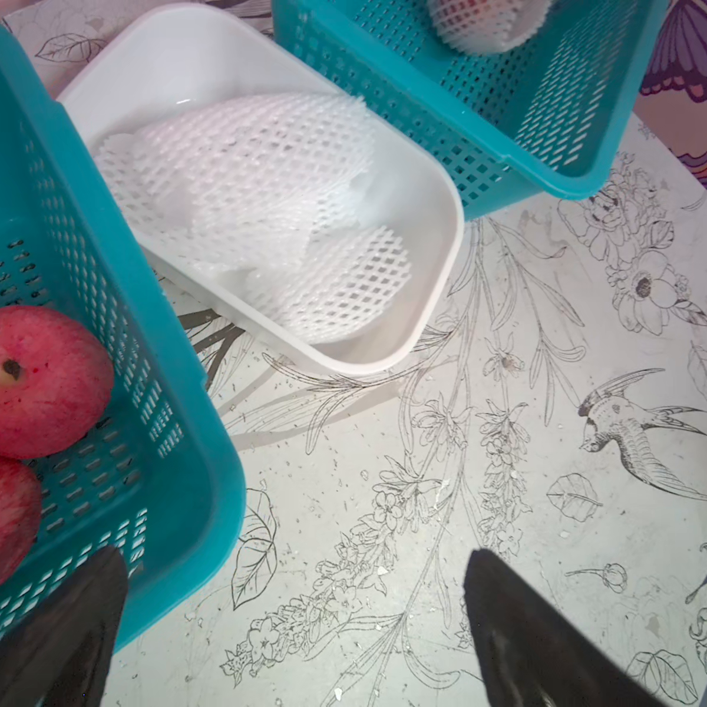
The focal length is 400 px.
**Does the bare red apple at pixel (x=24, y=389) appear somewhere other than left of the photo's centre?**
no

**If the bare red apple swapped spots with whatever lies at the centre of the frame, would the bare red apple head right or left?**
right

**In a per-half count of items, which half's total, left or right, does the white tray at pixel (x=189, y=57) not add to?**
right

